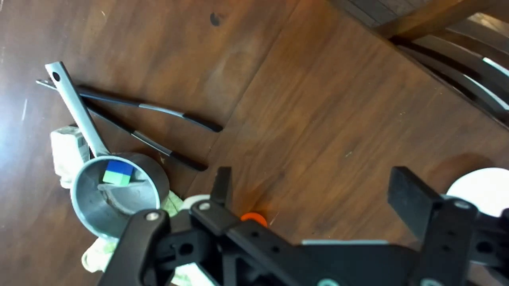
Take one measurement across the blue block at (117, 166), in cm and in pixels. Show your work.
True size ≈ 4.3 cm
Opposite edges: (107, 164), (132, 170)
Size in the image = sqrt((132 - 107)^2 + (170 - 164)^2) = 26 px
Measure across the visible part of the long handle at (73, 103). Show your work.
True size ≈ 14.9 cm
Opposite edges: (52, 63), (101, 155)
Size in the image = sqrt((101 - 52)^2 + (155 - 63)^2) = 104 px
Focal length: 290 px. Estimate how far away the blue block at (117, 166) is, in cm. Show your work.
Distance from the camera = focal length * true size / size in the image = 290 * 4.3 / 26 = 48.0 cm
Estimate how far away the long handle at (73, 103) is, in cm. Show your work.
Distance from the camera = focal length * true size / size in the image = 290 * 14.9 / 104 = 41.5 cm
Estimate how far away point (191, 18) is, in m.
0.46
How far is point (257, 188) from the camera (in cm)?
56.8
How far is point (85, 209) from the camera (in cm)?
50.8
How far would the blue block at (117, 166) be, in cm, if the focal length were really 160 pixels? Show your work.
Distance from the camera = focal length * true size / size in the image = 160 * 4.3 / 26 = 26.5 cm
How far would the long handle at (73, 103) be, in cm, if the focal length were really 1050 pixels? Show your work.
Distance from the camera = focal length * true size / size in the image = 1050 * 14.9 / 104 = 150.4 cm
